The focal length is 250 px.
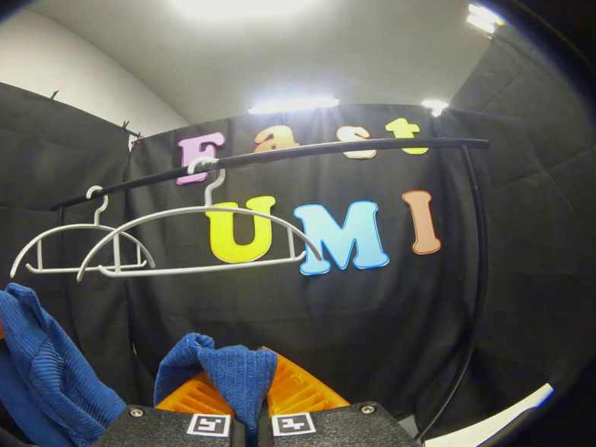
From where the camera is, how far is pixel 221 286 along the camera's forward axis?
89.7cm

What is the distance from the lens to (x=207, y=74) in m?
2.059

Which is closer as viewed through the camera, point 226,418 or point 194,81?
point 226,418

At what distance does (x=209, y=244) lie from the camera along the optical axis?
38.79 inches

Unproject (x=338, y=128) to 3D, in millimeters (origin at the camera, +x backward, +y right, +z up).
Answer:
(-1171, 226, 546)

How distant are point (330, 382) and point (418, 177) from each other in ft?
3.375

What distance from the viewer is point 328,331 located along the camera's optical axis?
811 millimetres

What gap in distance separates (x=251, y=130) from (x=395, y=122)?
79.1 cm

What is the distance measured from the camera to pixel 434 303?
852 mm

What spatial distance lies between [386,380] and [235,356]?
3.372ft

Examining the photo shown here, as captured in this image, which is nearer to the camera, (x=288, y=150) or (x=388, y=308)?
(x=288, y=150)

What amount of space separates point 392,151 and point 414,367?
1108 mm

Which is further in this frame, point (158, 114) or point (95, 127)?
point (158, 114)

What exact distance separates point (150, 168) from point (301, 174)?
32.62 inches

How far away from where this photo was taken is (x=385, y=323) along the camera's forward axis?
0.817 meters

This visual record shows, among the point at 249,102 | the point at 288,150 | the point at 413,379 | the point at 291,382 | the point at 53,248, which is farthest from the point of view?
the point at 249,102

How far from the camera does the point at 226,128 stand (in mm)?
1224

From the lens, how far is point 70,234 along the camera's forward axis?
710 millimetres

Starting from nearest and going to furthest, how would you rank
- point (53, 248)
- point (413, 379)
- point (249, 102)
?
point (53, 248), point (413, 379), point (249, 102)

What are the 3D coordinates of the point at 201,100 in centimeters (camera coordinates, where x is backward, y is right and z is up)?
(-249.6, -108.8, 174.0)

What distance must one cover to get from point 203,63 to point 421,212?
247.5 cm

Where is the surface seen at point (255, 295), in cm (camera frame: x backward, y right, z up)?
(-87.4, -15.1, -30.7)

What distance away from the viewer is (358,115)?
1213mm
